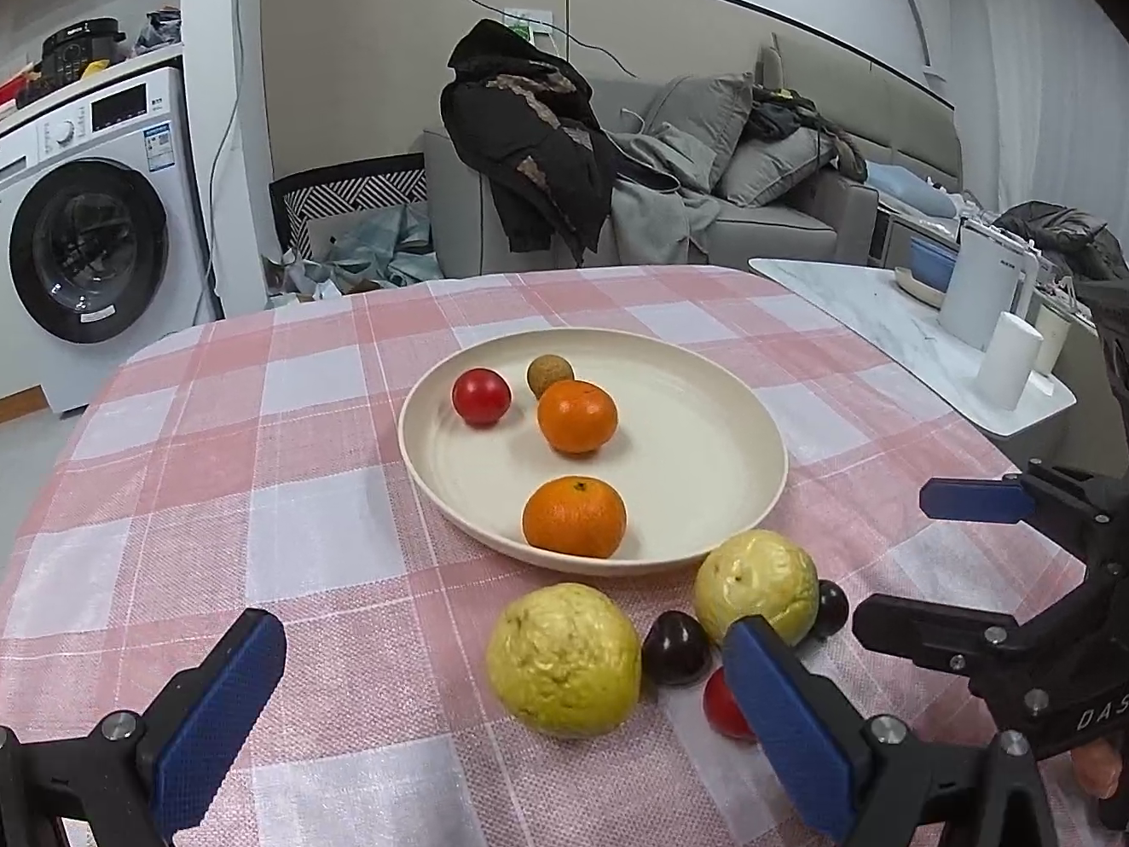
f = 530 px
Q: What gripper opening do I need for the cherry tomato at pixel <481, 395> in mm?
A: ~31 millimetres
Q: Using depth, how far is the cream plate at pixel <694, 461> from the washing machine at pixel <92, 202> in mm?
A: ~1512 millimetres
